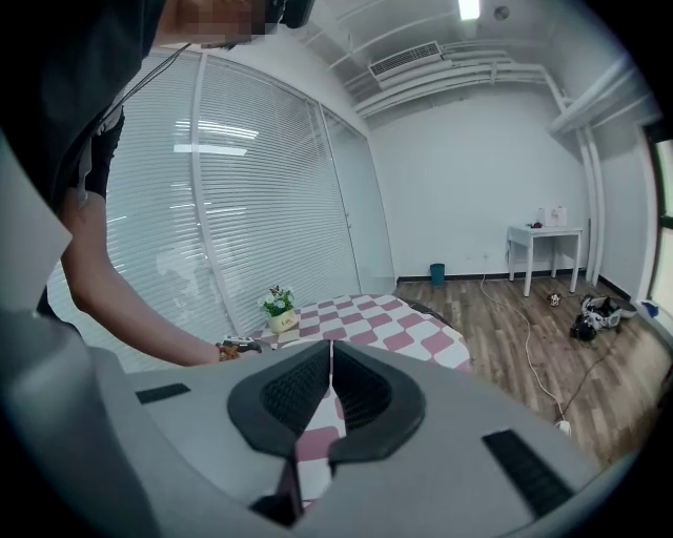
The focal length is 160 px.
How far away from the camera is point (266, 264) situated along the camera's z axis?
0.778 meters

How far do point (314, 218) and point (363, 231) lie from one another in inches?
27.79

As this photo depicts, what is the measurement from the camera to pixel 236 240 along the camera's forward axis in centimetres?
65.4

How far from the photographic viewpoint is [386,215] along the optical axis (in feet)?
7.664

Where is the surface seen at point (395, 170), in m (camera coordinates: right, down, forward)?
(0.898, -1.433, 2.096)

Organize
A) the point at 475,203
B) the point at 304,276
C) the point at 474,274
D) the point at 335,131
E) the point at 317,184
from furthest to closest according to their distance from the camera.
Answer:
the point at 474,274 → the point at 475,203 → the point at 335,131 → the point at 317,184 → the point at 304,276

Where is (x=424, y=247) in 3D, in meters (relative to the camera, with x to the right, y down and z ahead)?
(1.339, -0.283, 2.225)

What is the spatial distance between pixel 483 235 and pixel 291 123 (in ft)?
8.530

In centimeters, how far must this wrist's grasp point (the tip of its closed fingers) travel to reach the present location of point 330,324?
54.1

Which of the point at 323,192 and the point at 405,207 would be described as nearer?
the point at 323,192

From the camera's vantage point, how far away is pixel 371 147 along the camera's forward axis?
6.823 feet

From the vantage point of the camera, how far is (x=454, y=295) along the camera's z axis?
5.676 ft

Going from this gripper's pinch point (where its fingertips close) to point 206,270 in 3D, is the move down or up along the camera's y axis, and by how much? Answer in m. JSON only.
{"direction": "up", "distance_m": 0.035}

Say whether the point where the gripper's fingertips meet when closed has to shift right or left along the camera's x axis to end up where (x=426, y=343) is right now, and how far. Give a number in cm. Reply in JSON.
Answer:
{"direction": "right", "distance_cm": 25.9}

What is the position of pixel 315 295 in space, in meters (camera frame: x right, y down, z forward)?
(-0.133, 0.198, 1.043)

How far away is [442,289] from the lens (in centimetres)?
197.3

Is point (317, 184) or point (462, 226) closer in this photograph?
point (317, 184)

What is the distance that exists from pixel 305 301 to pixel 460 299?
1.812 metres

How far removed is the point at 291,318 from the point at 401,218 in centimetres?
221.2

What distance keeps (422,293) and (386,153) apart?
214.9cm

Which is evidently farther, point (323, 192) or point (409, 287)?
point (409, 287)

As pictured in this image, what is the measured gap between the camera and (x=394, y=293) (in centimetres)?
227.0

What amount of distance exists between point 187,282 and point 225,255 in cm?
19.2

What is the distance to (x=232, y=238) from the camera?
643 millimetres

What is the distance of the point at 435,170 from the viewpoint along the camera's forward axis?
1.829 meters

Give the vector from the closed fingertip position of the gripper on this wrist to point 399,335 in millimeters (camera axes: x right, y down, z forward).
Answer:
(202, 163, 344)

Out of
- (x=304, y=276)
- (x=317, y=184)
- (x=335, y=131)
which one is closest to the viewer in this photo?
(x=304, y=276)
